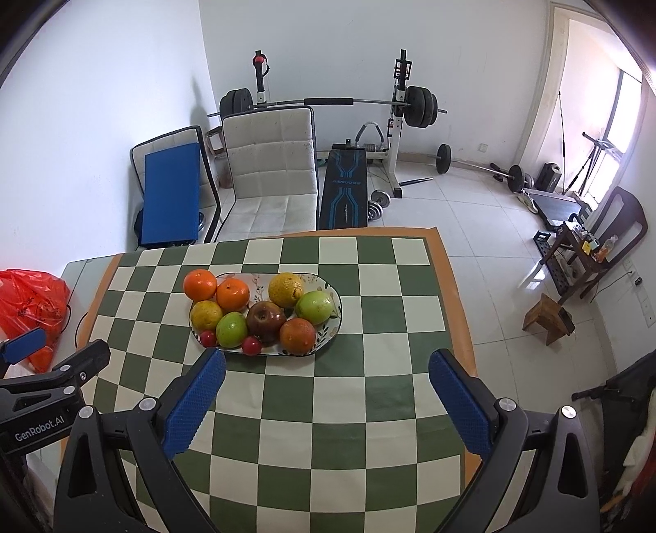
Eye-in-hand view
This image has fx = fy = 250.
Q1. Check whether the width of the reddish orange is under 2.2 cm. Reply YES or NO.
A1. NO

Q2. Depth estimate for the red cherry tomatoes, please.
A2. about 35.6 cm

